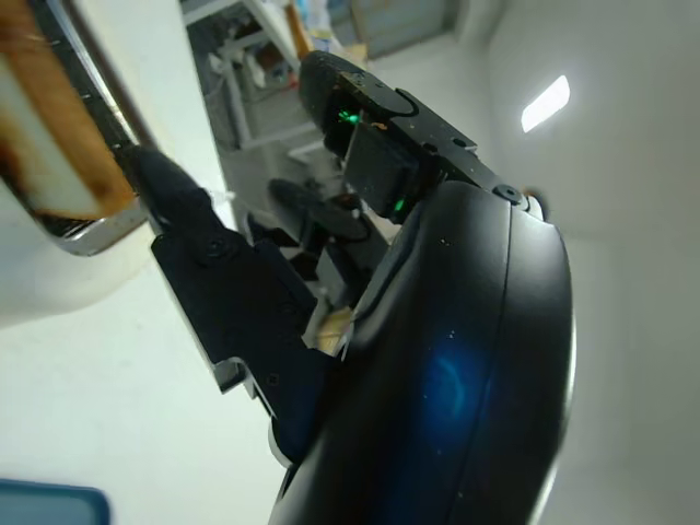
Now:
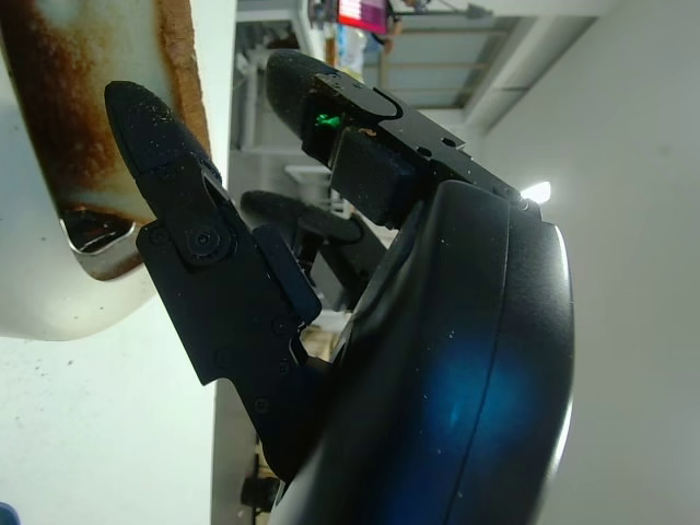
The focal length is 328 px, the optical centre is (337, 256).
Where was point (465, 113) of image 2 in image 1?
[457, 33]
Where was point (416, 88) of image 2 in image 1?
[396, 26]
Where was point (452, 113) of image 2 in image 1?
[443, 38]
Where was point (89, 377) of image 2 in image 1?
[151, 375]
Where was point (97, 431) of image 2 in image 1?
[174, 418]
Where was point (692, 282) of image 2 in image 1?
out of view
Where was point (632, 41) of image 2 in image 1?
out of view
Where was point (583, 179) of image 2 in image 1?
[601, 64]
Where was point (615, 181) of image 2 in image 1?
[635, 55]
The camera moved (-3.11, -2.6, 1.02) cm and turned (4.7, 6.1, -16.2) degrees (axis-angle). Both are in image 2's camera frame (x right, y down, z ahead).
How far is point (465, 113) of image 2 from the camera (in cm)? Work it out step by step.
Match in image 1: (457, 33)
Lens distortion: small
Corrected for the turn = (457, 33) rotated by (-4.7, -6.1, 16.2) degrees = (463, 111)
Shift in x = 463 - 465 = -2 px, too small to triangulate
Depth ≈ 393.9 cm
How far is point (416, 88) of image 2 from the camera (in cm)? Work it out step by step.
Match in image 1: (396, 26)
Lens distortion: small
Corrected for the turn = (396, 26) rotated by (-4.7, -6.1, 16.2) degrees = (413, 87)
Shift in x = 413 - 416 = -3 px, too small to triangulate
Depth ≈ 379.6 cm
